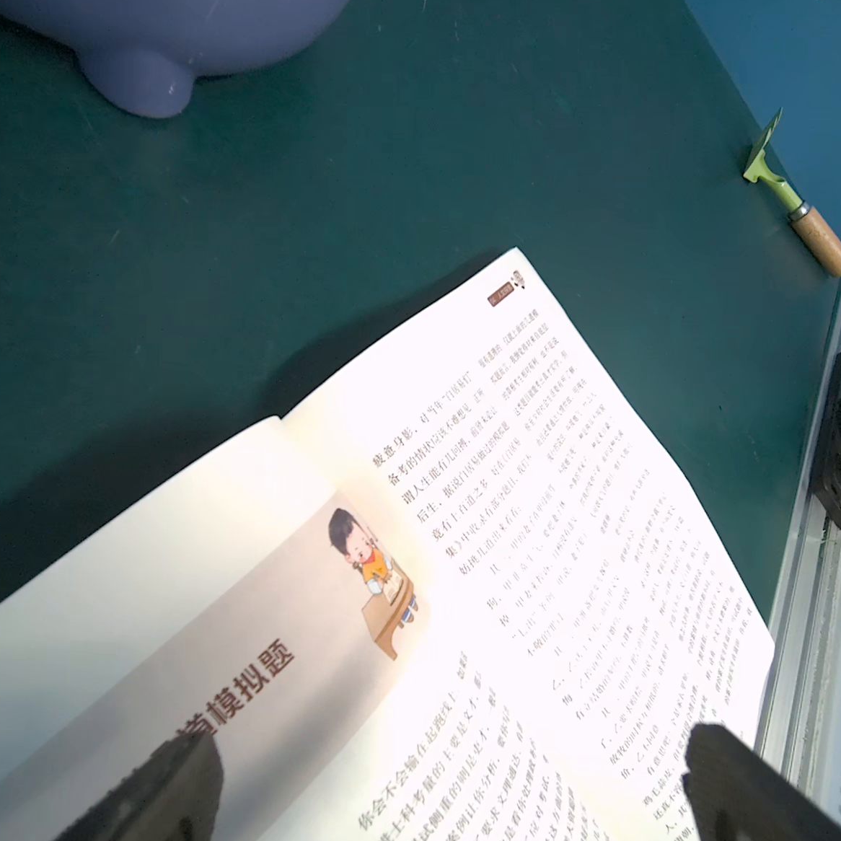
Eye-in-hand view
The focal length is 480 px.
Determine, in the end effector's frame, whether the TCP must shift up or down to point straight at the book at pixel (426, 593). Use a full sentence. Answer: To aim directly at the book at pixel (426, 593), the end effector must shift, in its own frame, down.
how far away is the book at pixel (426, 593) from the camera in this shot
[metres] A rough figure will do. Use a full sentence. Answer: The distance from the camera to the book at pixel (426, 593) is 0.18 metres.
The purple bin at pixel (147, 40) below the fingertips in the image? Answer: No.
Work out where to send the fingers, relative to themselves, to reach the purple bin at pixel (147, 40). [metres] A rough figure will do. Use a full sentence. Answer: Reaching the purple bin at pixel (147, 40) means the fingers travel 0.10 metres left, 0.12 metres up and 0.12 metres forward.
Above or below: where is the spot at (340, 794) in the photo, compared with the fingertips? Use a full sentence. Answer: The spot at (340, 794) appears below the fingertips in the photo.
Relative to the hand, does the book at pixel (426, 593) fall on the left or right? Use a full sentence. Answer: To center on the book at pixel (426, 593), the arm must translate left.
